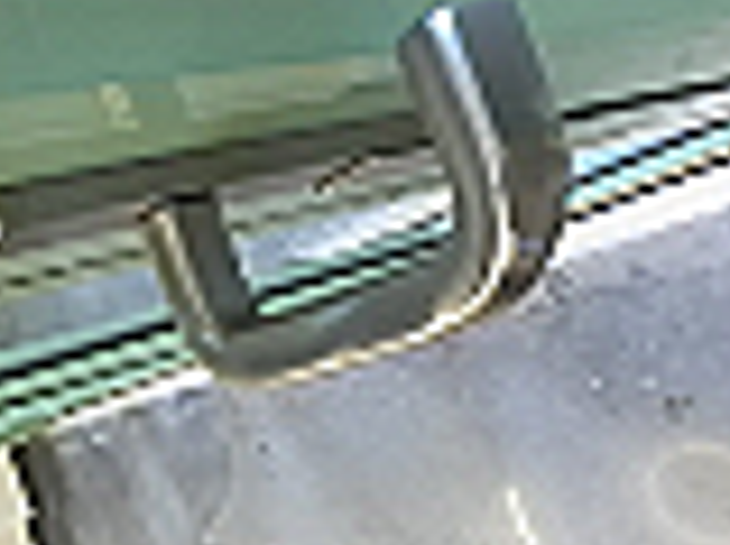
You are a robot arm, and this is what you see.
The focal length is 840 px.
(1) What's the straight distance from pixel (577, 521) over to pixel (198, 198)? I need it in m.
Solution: 1.44 m
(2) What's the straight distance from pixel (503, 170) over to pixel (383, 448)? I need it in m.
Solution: 1.81 m
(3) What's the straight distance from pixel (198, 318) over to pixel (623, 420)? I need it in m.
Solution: 1.27 m
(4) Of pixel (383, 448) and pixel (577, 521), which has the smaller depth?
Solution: Pixel (577, 521)
